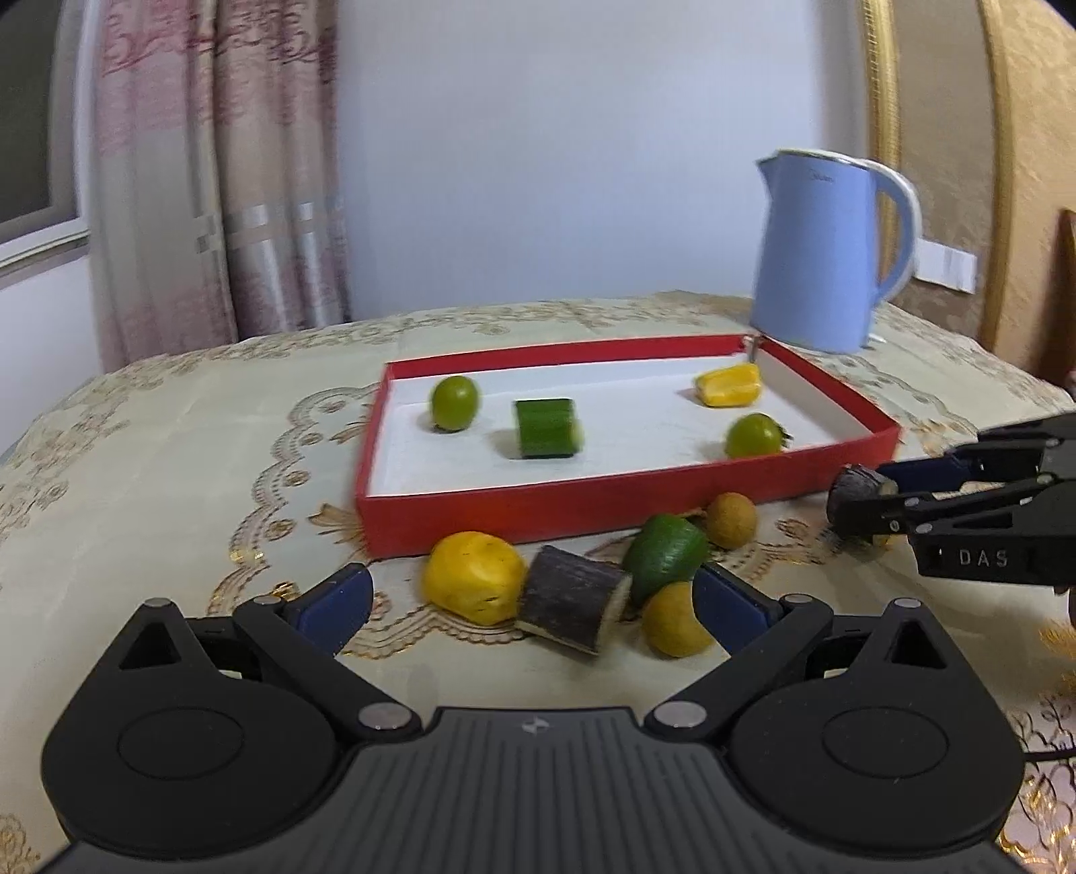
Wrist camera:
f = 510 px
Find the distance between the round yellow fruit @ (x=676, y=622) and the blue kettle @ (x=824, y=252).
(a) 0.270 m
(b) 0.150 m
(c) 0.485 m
(c) 0.485 m
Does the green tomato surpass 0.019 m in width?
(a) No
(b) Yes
(b) Yes
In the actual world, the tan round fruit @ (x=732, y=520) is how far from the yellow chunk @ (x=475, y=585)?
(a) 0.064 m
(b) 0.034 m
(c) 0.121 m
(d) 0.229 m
(c) 0.121 m
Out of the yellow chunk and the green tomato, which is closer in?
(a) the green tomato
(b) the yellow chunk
(b) the yellow chunk
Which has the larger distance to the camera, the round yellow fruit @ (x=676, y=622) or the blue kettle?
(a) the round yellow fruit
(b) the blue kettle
(b) the blue kettle
